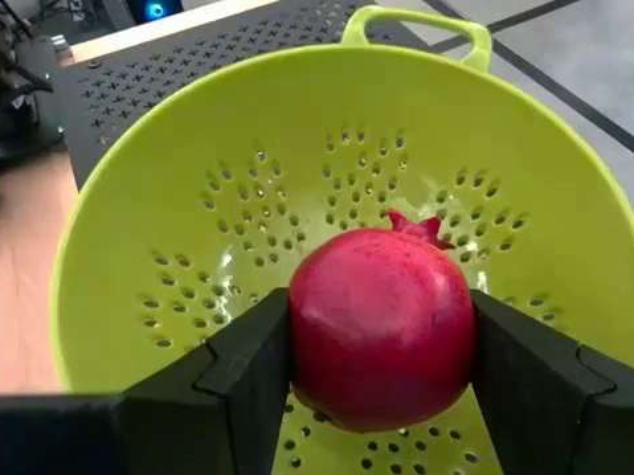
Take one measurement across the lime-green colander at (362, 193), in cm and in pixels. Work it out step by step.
True size ≈ 15.2 cm
Edges: (78, 205), (616, 184)
Apparent size = √((616 − 78)² + (205 − 184)²) = 538 px
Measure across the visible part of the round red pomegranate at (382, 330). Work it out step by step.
True size ≈ 4.6 cm
Edges: (376, 227), (388, 431)
Apparent size = √((388 − 376)² + (431 − 227)²) = 204 px
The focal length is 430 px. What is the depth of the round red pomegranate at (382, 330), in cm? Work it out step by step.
Distance from the camera = focal length × true size ÷ apparent size = 430 × 4.6 ÷ 204 = 9.7 cm
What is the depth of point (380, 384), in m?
0.089
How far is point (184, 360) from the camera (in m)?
0.068
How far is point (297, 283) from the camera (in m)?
0.100
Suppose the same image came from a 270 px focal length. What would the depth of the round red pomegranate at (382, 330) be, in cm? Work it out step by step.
Distance from the camera = focal length × true size ÷ apparent size = 270 × 4.6 ÷ 204 = 6.1 cm
